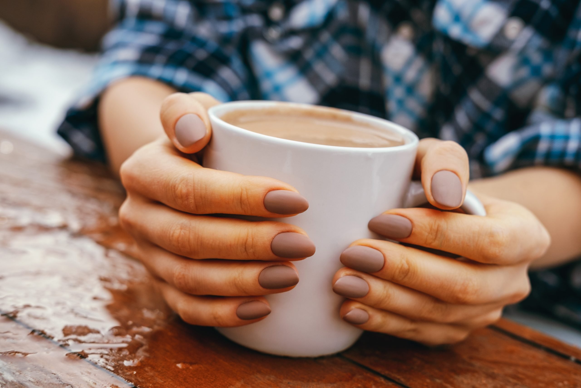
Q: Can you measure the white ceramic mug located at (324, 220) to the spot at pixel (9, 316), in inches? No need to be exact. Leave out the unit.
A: 5
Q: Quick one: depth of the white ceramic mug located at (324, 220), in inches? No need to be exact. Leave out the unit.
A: 9
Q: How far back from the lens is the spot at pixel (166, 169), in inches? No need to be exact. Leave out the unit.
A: 10
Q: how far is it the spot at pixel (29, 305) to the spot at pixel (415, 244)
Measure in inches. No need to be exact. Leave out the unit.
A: 6
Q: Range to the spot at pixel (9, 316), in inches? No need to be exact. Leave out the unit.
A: 10
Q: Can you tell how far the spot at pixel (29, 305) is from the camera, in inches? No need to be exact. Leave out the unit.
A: 10
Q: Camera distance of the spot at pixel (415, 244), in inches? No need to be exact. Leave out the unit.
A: 10
